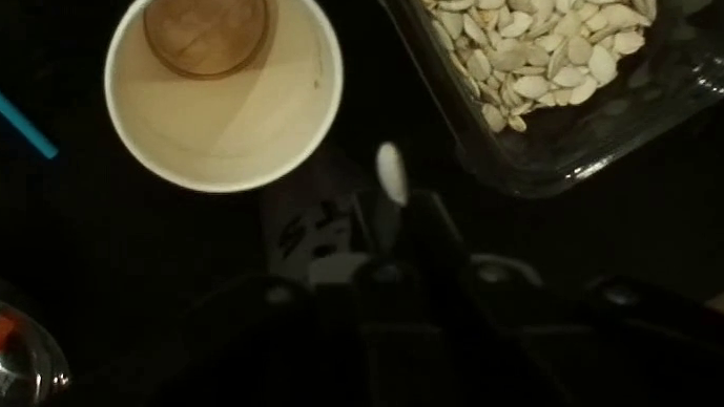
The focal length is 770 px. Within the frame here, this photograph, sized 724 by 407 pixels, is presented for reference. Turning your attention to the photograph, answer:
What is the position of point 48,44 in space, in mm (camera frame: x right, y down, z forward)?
(-154, -79, 361)

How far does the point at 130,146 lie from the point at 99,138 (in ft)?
0.404

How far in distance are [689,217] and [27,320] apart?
39.7 cm

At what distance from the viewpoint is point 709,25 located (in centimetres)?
38.5

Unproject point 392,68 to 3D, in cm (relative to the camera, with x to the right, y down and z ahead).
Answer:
(1.6, -7.2, 41.4)

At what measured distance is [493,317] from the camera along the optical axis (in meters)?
0.120

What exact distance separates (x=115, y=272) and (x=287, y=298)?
333mm

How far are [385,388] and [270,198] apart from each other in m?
0.313

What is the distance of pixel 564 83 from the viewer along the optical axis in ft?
1.321

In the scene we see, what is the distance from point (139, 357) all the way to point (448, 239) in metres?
0.066

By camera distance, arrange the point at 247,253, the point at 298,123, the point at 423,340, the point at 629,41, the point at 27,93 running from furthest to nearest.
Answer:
the point at 247,253 → the point at 629,41 → the point at 27,93 → the point at 298,123 → the point at 423,340

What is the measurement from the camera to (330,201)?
1.144ft

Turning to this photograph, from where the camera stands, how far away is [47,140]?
1.248 ft

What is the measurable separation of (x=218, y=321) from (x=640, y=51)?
357mm

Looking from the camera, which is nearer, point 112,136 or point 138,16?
point 138,16

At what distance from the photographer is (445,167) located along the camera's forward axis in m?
0.451

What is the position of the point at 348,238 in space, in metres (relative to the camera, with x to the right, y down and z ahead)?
(-0.006, 0.014, 0.319)

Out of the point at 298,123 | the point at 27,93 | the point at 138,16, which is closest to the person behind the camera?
the point at 138,16

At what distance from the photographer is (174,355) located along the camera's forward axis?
10.5 centimetres

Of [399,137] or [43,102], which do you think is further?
[399,137]

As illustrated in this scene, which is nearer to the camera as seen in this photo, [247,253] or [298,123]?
[298,123]

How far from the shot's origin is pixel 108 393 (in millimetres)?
96

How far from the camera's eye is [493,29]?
0.393 m
